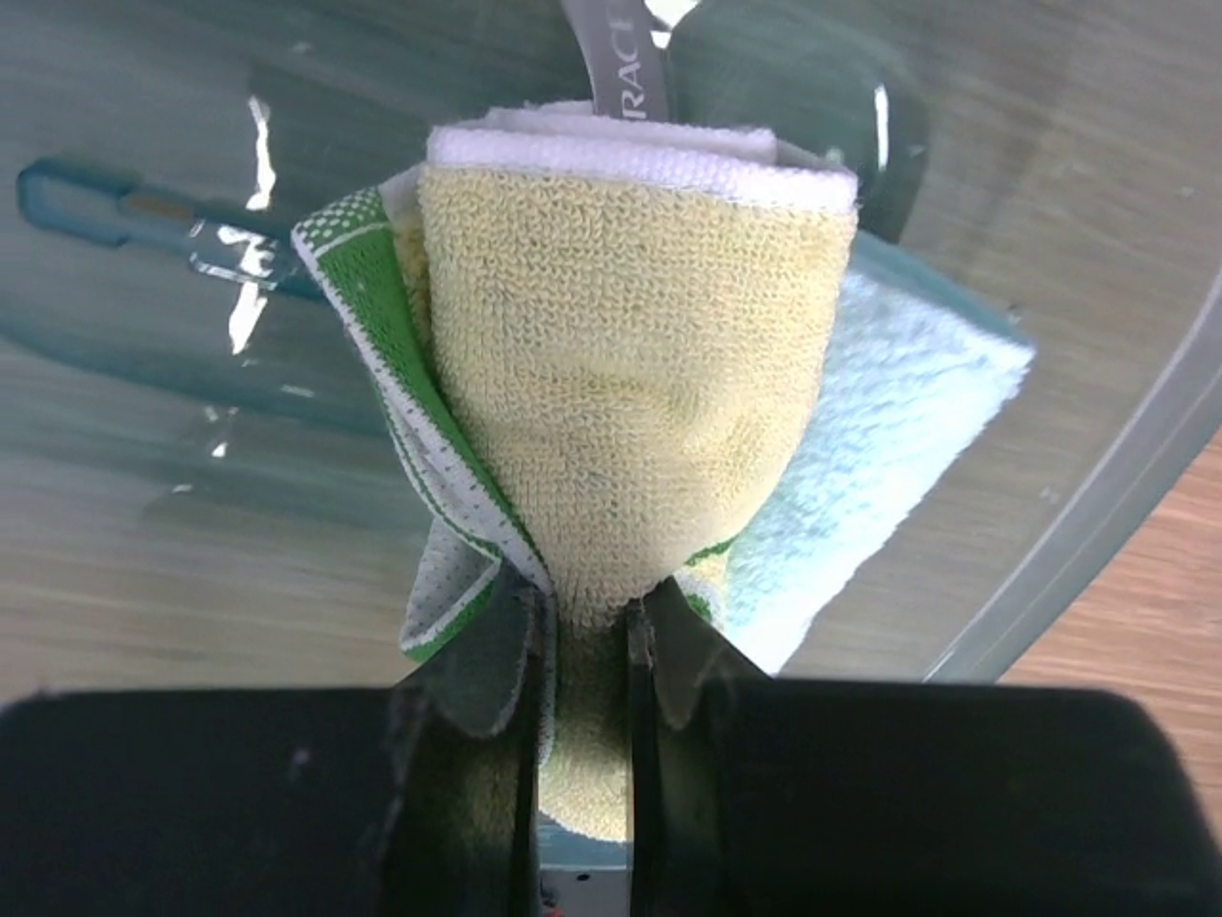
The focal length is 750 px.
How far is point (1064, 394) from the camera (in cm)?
23.7
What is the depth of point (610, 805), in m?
0.128
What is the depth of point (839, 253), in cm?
10.6
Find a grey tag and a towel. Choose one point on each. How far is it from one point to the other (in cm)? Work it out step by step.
Grey tag: at (621, 56), depth ≈ 14.1 cm
Towel: at (583, 300), depth ≈ 9.8 cm
Difference in the image plane ≈ 5.6 cm
Depth difference = 14.1 − 9.8 = 4.3 cm
Total distance = √(difference in the image plane² + depth difference²) = √(5.6² + 4.3²) = 7.1 cm
